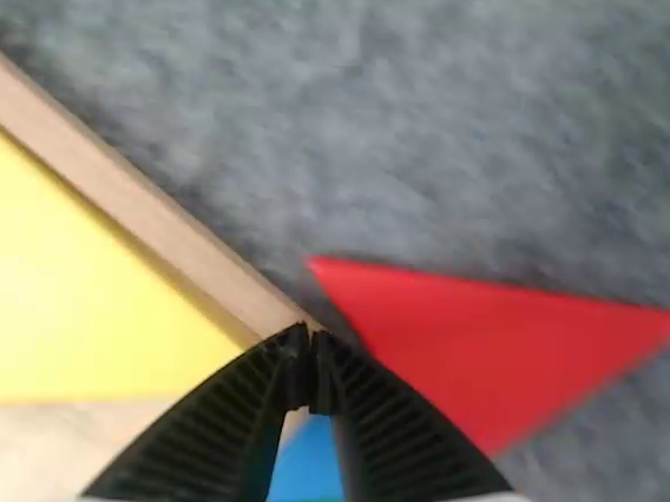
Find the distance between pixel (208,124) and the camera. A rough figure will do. 126 millimetres
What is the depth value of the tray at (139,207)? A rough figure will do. 119 millimetres
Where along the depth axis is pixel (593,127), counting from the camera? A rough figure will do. 134 millimetres
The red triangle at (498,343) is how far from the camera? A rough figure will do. 135 millimetres
